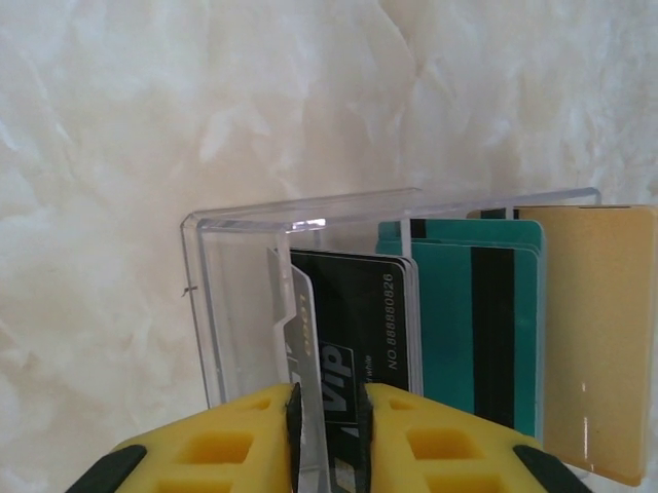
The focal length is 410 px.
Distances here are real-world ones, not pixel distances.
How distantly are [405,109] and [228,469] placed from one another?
145 mm

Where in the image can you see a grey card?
(305, 343)

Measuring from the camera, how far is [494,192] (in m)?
0.192

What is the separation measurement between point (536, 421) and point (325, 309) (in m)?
0.070

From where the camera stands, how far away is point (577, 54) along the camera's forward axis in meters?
0.206

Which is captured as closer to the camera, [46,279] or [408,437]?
[408,437]

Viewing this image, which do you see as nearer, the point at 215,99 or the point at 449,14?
the point at 215,99

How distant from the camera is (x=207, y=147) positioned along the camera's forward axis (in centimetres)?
13.1

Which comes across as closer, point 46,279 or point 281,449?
point 281,449

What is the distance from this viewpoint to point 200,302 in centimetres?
13.6

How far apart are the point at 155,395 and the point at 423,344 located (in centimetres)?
8.9

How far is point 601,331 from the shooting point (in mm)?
119

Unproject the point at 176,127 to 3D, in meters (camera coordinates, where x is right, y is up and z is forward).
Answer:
(-0.048, 0.039, 0.126)

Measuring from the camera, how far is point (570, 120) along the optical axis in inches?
8.26

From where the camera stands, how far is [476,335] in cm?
12.0

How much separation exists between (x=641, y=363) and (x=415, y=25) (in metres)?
0.142

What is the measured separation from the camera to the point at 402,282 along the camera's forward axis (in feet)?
0.337

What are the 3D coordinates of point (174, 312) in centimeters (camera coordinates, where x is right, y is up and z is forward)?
(-5.1, -2.0, 13.3)
